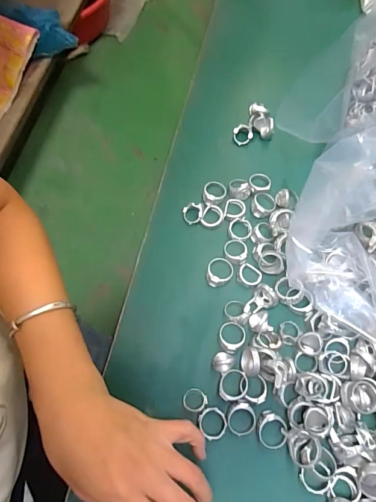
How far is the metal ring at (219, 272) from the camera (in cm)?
35.7
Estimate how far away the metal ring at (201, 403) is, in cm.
31.8
